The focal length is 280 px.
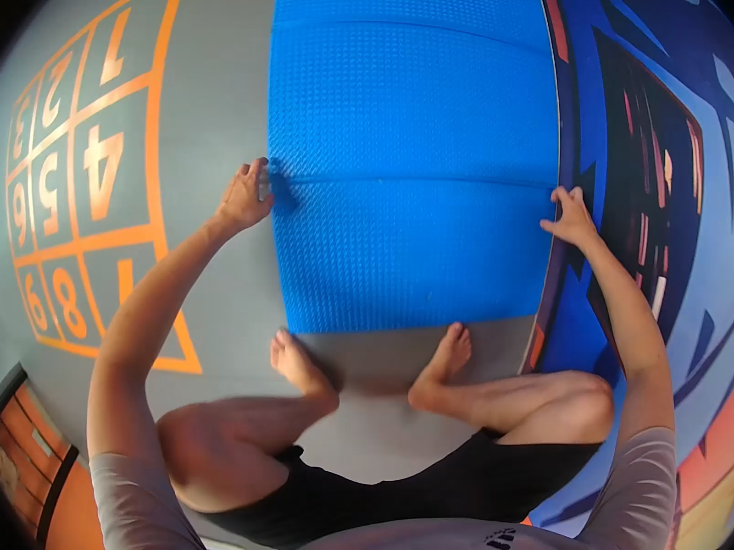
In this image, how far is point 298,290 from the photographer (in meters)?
0.566

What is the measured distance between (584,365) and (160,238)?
953mm

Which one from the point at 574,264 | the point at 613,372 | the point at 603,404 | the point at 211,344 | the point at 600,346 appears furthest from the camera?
the point at 211,344

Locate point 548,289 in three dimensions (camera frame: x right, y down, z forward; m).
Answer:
(0.448, 0.034, 0.592)

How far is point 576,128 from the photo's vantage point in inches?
16.22

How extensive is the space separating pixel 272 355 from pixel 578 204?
729 millimetres

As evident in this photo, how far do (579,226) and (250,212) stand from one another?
0.544m

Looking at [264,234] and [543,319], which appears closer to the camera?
[264,234]

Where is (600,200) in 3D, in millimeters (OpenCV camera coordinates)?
(449, -148, 391)

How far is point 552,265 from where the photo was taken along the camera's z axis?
0.575 meters

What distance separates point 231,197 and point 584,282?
2.205 ft

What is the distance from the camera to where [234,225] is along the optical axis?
1.173 feet

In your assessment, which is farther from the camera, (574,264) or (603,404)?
(574,264)

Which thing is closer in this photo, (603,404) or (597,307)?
(603,404)

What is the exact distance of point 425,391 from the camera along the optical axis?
59.2 cm

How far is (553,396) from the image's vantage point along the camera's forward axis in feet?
0.979

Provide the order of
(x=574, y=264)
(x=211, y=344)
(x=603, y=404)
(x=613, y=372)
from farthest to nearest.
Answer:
(x=211, y=344) > (x=574, y=264) > (x=613, y=372) > (x=603, y=404)

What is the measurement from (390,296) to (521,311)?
13.79 inches

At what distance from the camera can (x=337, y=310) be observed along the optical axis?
0.588 meters

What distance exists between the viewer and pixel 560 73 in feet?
1.310

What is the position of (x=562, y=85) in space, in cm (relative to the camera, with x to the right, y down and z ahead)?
(43.3, -43.6, 40.8)

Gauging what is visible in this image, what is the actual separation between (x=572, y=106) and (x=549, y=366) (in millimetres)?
631

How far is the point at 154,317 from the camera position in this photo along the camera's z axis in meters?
0.236
